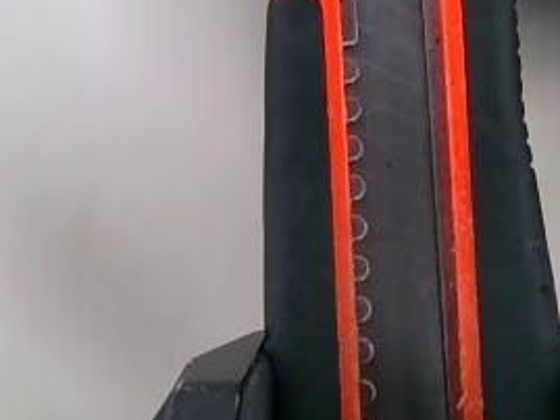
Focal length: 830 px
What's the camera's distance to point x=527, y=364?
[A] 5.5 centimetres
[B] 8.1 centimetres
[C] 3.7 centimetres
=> [B]
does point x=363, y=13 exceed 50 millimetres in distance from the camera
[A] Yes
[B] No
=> [A]
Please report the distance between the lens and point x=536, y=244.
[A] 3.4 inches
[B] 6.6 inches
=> [A]
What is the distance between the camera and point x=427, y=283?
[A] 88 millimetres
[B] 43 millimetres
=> [A]
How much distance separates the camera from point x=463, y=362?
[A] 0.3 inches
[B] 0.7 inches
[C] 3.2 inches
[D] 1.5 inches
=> [C]
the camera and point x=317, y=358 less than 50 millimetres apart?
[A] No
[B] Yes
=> [A]
